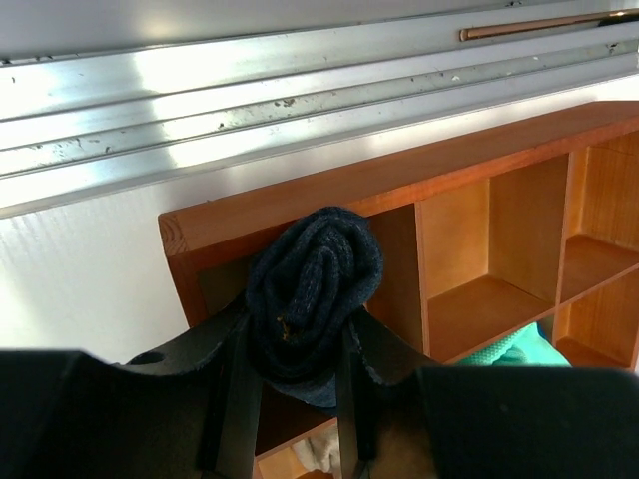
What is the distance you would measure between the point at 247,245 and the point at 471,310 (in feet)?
0.441

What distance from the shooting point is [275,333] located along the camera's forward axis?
10.8 cm

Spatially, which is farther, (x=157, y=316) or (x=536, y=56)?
(x=536, y=56)

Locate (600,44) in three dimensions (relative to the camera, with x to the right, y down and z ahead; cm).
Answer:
(18.2, -12.7, 24.9)

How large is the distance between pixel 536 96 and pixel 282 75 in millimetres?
151

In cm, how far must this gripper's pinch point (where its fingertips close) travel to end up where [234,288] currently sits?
2.9

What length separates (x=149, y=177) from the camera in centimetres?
15.6

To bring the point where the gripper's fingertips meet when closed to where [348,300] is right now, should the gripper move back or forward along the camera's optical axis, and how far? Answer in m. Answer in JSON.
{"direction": "back", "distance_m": 0.036}

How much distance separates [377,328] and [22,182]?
0.138 meters

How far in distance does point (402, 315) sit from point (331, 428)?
5.9cm

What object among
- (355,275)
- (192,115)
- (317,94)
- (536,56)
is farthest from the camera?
(536,56)

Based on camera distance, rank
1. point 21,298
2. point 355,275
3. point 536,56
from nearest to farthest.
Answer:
point 355,275 < point 21,298 < point 536,56

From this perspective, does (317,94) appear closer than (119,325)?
No

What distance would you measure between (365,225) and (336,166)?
69mm

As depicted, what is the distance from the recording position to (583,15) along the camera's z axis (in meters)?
0.242

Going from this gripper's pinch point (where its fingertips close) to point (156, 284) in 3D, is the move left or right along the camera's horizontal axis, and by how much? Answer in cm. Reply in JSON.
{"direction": "left", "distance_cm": 6.1}

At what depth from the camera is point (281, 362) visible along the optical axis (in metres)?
0.108

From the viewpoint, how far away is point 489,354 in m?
0.181

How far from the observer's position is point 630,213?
22.6 centimetres

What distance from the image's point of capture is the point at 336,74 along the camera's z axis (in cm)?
18.8

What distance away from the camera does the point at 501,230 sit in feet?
0.683

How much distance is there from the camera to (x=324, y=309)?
10.8 cm

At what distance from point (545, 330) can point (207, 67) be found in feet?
0.687

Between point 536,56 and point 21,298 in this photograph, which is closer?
point 21,298

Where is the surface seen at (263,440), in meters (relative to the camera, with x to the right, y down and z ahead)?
(-0.021, 0.075, 0.147)

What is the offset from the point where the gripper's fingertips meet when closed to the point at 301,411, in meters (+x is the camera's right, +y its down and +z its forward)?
(-0.001, 0.051, 0.007)

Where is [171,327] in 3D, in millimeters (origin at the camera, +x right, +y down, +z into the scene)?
(-64, 37, 170)
